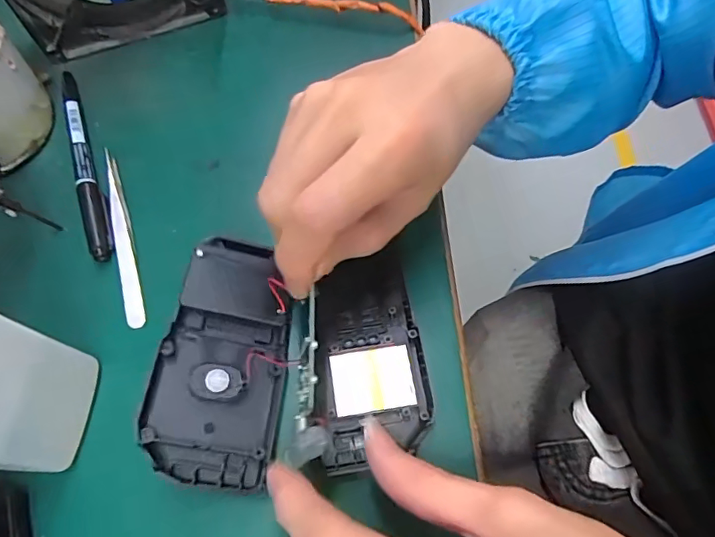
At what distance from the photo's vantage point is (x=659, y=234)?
13.51 inches

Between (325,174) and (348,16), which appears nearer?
(325,174)

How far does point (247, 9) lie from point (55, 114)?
0.14m

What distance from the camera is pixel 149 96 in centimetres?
33.0

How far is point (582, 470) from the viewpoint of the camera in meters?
0.35

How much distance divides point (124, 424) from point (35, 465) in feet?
0.13

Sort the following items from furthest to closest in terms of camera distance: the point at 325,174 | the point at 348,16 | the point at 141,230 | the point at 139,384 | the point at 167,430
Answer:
the point at 348,16
the point at 141,230
the point at 139,384
the point at 167,430
the point at 325,174

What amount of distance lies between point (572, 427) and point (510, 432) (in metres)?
0.06

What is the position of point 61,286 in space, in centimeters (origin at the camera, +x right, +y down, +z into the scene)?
(-15.5, 0.9, 27.2)

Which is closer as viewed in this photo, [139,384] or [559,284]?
[139,384]

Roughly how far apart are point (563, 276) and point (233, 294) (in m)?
0.28

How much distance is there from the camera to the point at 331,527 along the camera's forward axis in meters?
0.16

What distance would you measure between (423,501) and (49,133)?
0.30 metres

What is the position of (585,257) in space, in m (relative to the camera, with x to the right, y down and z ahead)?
(0.187, -0.009, 0.420)

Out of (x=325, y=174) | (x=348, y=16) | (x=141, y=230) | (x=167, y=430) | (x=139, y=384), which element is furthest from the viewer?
(x=348, y=16)

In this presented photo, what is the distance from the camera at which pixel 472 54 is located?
250 millimetres

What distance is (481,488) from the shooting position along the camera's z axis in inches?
7.20

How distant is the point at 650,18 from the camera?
313mm

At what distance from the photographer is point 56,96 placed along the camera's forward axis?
1.083 ft

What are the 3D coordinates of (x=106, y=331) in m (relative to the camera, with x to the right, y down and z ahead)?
(-0.127, 0.032, 0.263)

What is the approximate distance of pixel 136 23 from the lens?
0.35 m

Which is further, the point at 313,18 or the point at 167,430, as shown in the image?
the point at 313,18

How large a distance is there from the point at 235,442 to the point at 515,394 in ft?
0.84
